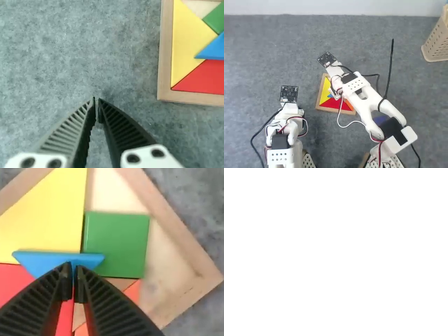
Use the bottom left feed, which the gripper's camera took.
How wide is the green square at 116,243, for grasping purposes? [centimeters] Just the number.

3.6

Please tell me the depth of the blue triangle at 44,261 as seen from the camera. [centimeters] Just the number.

13.6

